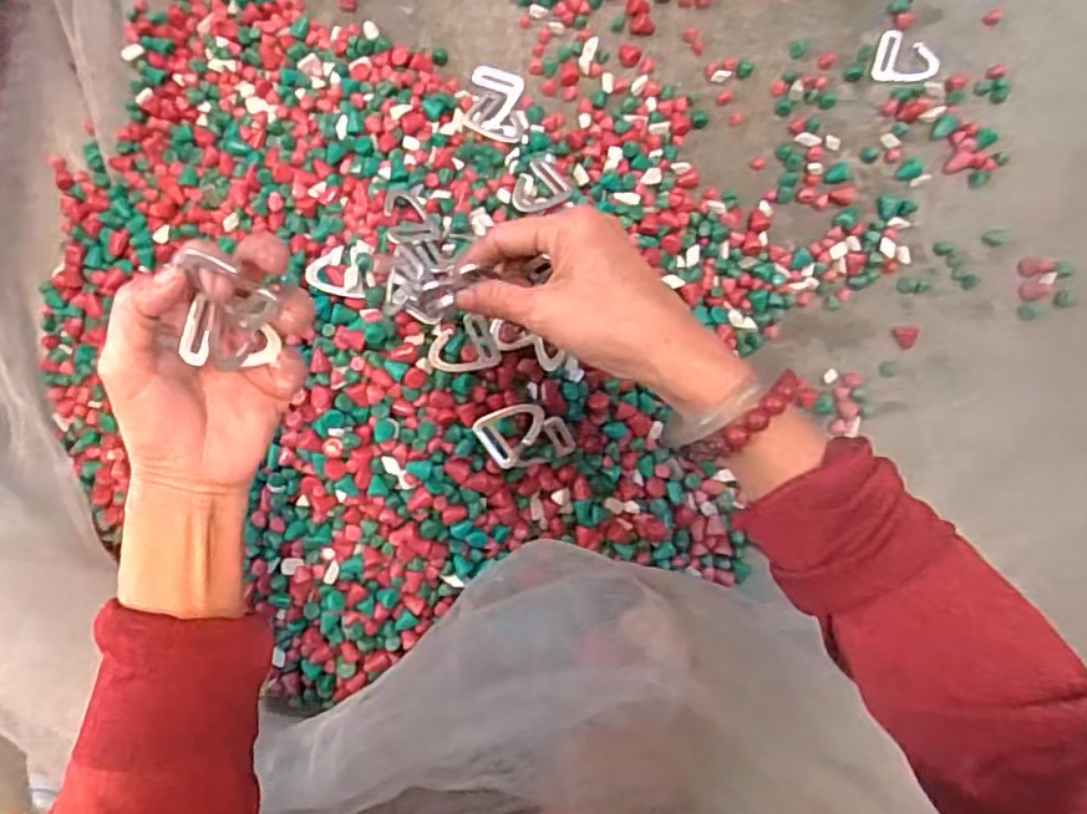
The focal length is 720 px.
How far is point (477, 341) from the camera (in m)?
0.451
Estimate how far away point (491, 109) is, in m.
0.520
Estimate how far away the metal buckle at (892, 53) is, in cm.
51.4
